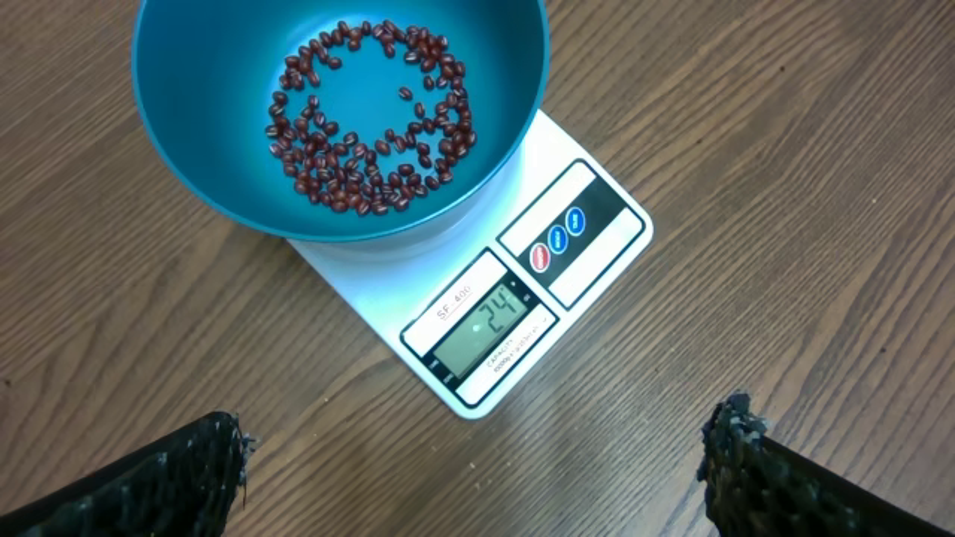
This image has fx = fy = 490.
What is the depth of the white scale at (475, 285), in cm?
27.1
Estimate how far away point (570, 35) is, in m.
0.311
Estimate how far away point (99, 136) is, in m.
0.295
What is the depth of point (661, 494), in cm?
26.1
